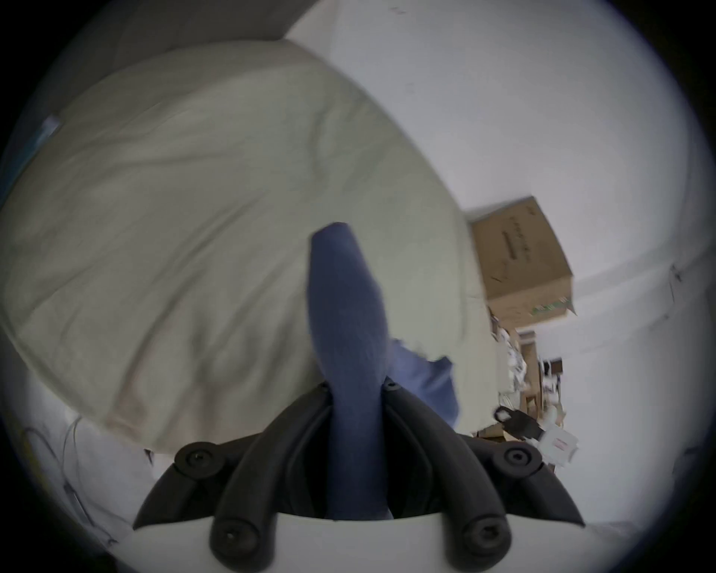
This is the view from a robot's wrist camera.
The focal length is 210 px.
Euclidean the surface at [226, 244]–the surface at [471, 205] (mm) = 1358
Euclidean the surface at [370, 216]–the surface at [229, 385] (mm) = 353
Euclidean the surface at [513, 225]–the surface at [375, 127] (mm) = 980
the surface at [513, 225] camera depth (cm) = 101.5
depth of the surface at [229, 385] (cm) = 15.6
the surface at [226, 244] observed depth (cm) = 18.9
